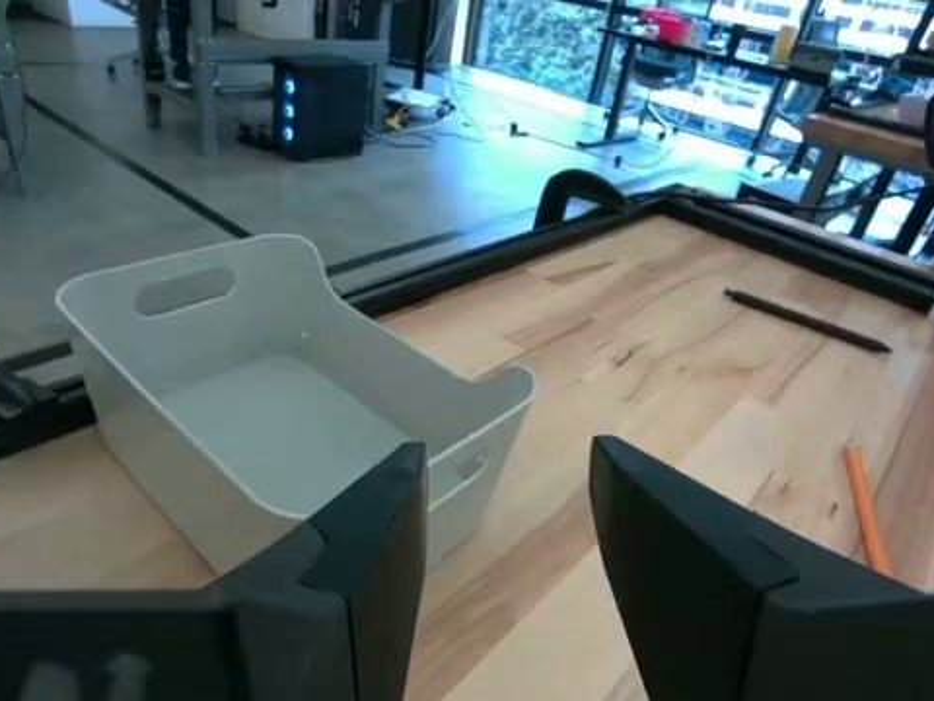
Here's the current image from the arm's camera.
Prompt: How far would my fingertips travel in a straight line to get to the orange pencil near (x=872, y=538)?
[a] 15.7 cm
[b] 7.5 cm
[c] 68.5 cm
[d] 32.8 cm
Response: [d]

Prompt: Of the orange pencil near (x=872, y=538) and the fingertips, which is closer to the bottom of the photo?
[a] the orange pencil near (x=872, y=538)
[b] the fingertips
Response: [a]

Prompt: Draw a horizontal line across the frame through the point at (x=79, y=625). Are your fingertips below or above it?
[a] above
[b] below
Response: [a]

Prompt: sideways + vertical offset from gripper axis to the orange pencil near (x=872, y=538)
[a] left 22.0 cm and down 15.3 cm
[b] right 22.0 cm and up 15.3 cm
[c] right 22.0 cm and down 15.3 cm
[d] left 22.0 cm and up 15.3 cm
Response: [c]

